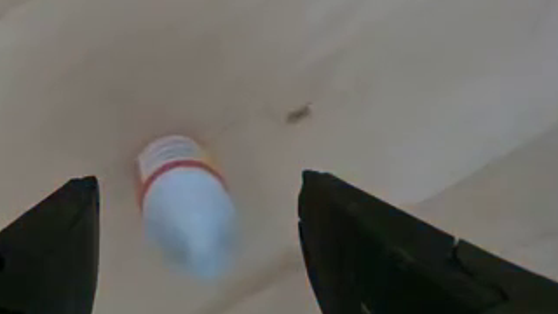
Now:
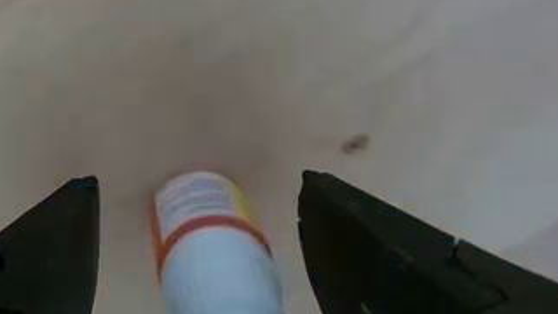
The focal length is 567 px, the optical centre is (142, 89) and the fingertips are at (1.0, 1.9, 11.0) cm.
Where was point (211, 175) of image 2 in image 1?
[183, 139]
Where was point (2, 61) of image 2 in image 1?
[13, 50]
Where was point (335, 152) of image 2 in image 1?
[283, 120]
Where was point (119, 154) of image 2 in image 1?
[107, 124]
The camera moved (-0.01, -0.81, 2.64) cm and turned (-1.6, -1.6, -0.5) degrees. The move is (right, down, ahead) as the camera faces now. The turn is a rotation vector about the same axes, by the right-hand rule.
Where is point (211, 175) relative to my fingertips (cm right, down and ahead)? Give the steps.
In image 1: (183, 139)
Lens distortion: small
Corrected for the turn = (183, 139) rotated by (1.6, 1.6, 0.5) degrees = (198, 124)
Parallax in y = 124 - 175 = -51 px
Pixels from centre = 124 - 89 = 35 px
Depth = (focal length × move down - pixels from centre × move ahead) / parallax = (567 × (-0.81) - 35 × 2.64) / (-51) = (-459.27 - 92.4) / (-51) = -551.67 / (-51) = 10.8 cm
Right of the camera = (x - centre x) × depth / focal length = (211 - 142) × 10.8 / 567 = 1.3 cm
Down from the camera = (y - centre y) × depth / focal length = (175 - 89) × 10.8 / 567 = 1.6 cm
From the fingertips = (right, down, depth) - fingertips = (1.3, 1.6, 10.8) - (1.0, 1.9, 11.0) = (0.3, -0.3, -0.2) cm
Is that point where the fingertips would close? yes
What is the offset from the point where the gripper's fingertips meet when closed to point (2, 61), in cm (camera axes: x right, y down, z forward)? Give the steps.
In image 1: (13, 50)
Lens distortion: small
Corrected for the turn = (13, 50) rotated by (1.6, 1.6, 0.5) degrees = (30, 33)
Parallax in x = 30 - 2 = 28 px
Pixels from centre = 30 - 142 = -112 px
Depth = (focal length × move right - pixels from centre × move ahead) / parallax = (567 × (-0.01) - (-112) × 2.64) / 28 = (-5.67 - (-295.68)) / 28 = 290.01 / 28 = 10.4 cm
Right of the camera = (x - centre x) × depth / focal length = (2 - 142) × 10.4 / 567 = -2.6 cm
Down from the camera = (y - centre y) × depth / focal length = (61 - 89) × 10.4 / 567 = -0.5 cm
From the fingertips = (right, down, depth) - fingertips = (-2.6, -0.5, 10.4) - (1.0, 1.9, 11.0) = (-3.6, -2.4, -0.6) cm
Is that point where the fingertips would close? no
